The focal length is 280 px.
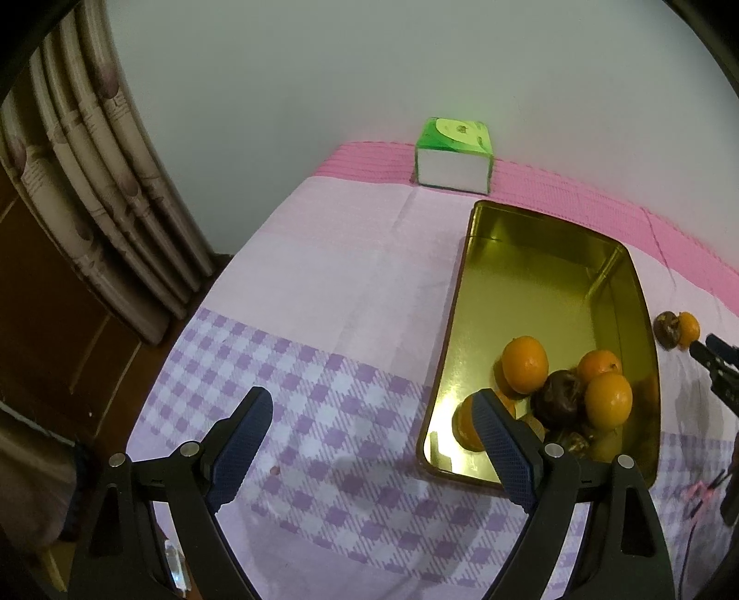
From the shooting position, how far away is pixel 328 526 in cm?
14.7

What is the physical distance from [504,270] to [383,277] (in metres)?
0.117

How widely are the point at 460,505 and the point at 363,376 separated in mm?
116

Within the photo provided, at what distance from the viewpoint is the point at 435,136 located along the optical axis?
0.302m

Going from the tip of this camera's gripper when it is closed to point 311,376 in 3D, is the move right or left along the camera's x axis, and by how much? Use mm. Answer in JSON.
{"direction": "left", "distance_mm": 45}

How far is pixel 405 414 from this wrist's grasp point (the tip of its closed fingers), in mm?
71

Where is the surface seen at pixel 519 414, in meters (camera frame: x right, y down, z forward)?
(0.107, 0.074, 0.177)

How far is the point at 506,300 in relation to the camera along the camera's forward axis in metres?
0.230

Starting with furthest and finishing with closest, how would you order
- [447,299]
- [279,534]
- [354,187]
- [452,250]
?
[354,187] → [452,250] → [447,299] → [279,534]

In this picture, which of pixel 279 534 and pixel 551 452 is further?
pixel 279 534

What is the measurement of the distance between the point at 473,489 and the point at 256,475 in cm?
15.1

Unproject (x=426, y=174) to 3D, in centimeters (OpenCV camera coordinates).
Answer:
(7.0, -17.5, 32.5)

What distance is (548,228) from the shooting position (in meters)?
0.231

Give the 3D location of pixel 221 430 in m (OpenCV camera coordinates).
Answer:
(-0.048, 0.037, 0.076)

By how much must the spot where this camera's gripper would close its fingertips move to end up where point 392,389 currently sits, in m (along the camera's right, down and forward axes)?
(0.016, 0.020, 0.068)

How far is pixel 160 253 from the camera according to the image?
75.6 centimetres

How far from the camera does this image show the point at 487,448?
90 mm

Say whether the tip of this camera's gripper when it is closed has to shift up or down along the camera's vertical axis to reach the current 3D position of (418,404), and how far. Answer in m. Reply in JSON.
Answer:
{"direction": "down", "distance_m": 0.029}

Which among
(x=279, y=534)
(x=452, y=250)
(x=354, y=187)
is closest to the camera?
(x=279, y=534)

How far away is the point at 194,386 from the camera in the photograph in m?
0.211

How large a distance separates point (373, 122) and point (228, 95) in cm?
32.4

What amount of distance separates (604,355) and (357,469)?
7.74 inches

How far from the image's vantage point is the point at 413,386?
19.8cm

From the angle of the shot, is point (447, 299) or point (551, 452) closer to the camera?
point (551, 452)

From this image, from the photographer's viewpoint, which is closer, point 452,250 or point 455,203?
point 452,250

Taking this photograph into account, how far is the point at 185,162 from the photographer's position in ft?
1.983

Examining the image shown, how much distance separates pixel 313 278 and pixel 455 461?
0.198 meters
